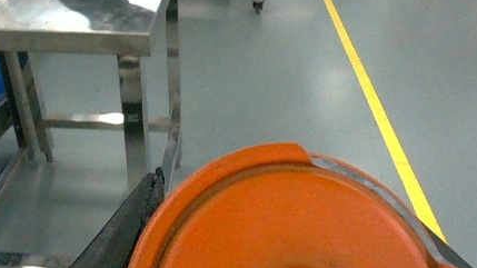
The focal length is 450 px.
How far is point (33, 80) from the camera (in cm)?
143.1
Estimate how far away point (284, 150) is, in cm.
7.0
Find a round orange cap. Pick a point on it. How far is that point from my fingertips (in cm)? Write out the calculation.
Where the fingertips would meet: at (248, 185), depth ≈ 10.1 cm
Round orange cap: at (295, 254), depth ≈ 6.4 cm
Ahead = object depth - fingertip depth = 6.4 - 10.1 = -3.7 cm
Right of the fingertips ≈ 0.3 cm
Down from the fingertips ≈ 0.1 cm
Straight-line distance = √(ahead² + right² + down²) = √((-3.7)² + 0.3² + 0.1²) = 3.7 cm
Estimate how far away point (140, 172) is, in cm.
84.3
